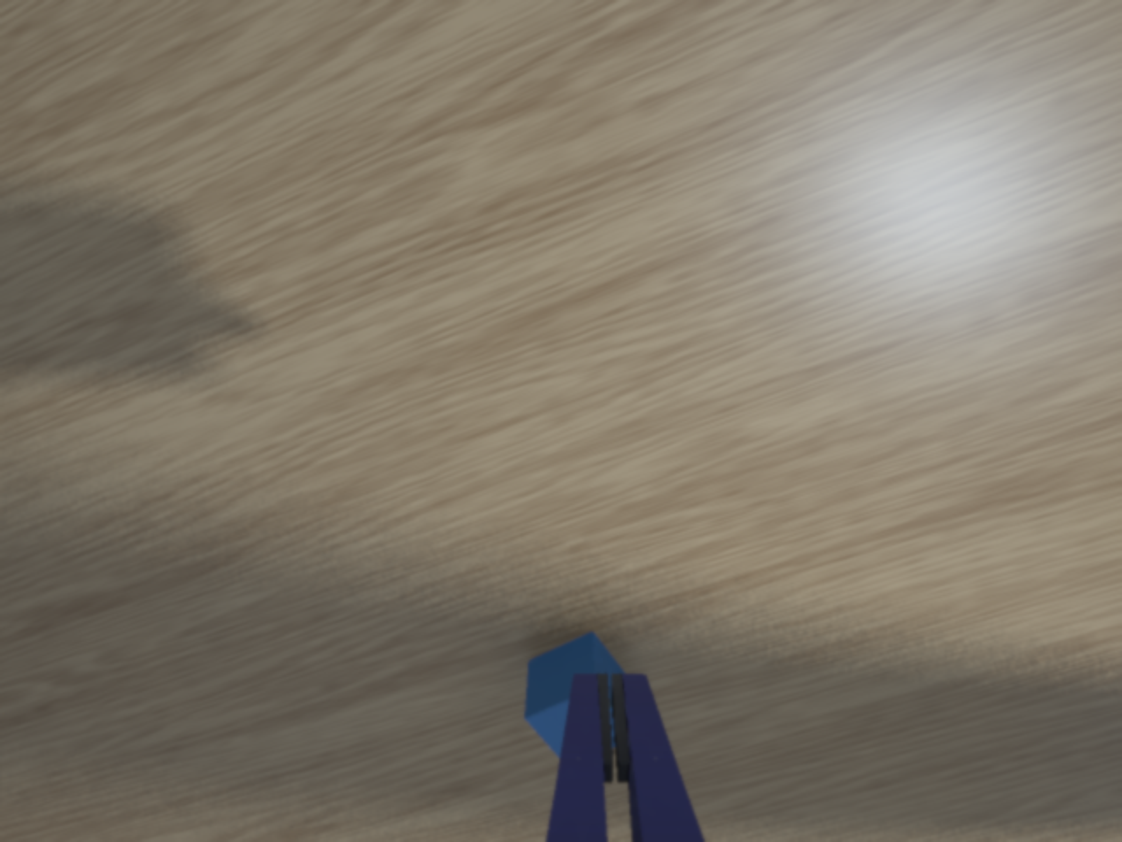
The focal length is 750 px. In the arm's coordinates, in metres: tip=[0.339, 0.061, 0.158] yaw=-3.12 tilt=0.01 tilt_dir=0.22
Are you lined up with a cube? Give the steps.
Cube: pixel (556, 685)
Where the gripper would land: (591, 369)
Offset right in the image ≈ -0.013 m
Offset up in the image ≈ -0.133 m
Image right, in the arm's axes = (cos(yaw), sin(yaw)) = (cos(-3.12), sin(-3.12)) = (-1.000, -0.022)
Image up, in the arm's axes = (-sin(yaw), cos(yaw)) = (0.022, -1.000)
Move = offset right × image right + offset up × image up = -0.013 × (-1.000, -0.022) + (-0.133) × (0.022, -1.000) = (0.010, 0.133) m
Target = tip + move = (0.339, 0.061) + (0.010, 0.133) = (0.349, 0.194) m
Length of the move = √(0.010² + 0.133²) = 0.133 m
Lined up (within 0.02 m)? 0.133 ≥ 0.02, so no
